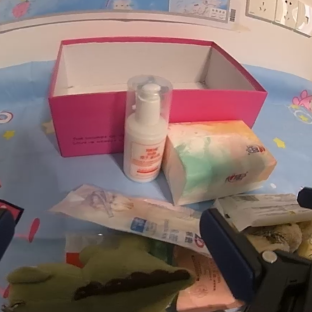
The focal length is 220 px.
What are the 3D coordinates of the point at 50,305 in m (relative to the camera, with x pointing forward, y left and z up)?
(0.100, 0.057, -0.093)

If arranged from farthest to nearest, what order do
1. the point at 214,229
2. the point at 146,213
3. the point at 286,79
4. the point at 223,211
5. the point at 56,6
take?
the point at 286,79, the point at 56,6, the point at 223,211, the point at 146,213, the point at 214,229

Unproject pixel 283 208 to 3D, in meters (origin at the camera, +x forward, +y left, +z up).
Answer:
(0.201, -0.137, -0.054)

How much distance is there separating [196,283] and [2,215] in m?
0.156

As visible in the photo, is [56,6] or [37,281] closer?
[37,281]

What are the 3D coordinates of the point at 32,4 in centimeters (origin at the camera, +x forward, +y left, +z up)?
(27.6, 20.1, 27.2)

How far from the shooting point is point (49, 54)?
0.353 metres

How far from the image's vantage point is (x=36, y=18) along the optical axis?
0.977ft

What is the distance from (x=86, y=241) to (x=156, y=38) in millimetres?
335

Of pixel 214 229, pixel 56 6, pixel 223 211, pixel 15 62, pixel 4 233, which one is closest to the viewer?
pixel 4 233

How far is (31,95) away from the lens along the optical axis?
1.164 feet

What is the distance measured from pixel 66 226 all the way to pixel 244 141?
21.7 centimetres

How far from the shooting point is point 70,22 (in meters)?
0.324

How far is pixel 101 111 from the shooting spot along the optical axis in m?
0.229

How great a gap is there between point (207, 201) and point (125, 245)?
123 mm

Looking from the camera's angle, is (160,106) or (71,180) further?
(71,180)

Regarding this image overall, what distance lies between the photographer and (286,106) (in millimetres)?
478

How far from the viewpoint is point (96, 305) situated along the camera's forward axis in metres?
0.111

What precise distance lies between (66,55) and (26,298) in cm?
35.2

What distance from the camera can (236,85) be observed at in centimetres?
34.2

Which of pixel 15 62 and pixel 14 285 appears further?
pixel 15 62

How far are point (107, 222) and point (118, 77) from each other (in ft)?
0.980

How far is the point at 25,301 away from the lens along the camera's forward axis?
0.095 metres
